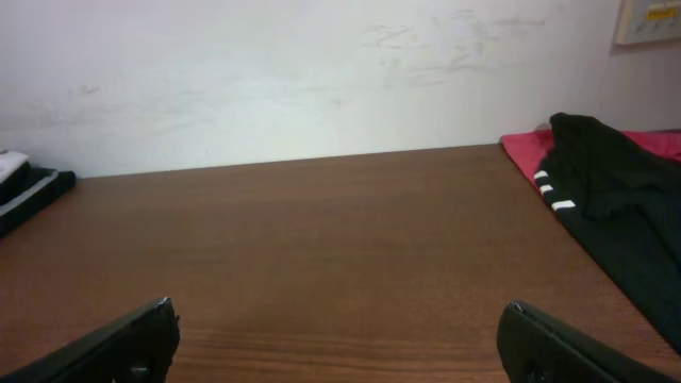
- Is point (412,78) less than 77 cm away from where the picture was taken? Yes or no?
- Yes
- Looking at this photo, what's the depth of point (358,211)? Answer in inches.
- It's about 18.3 in away.
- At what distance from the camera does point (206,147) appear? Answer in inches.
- It's about 26.0 in away.
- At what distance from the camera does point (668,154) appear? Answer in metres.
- Roughly 0.452 m from the viewpoint.
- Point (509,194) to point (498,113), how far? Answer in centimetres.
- ~18.6 cm
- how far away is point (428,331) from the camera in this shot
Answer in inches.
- 11.3 in.
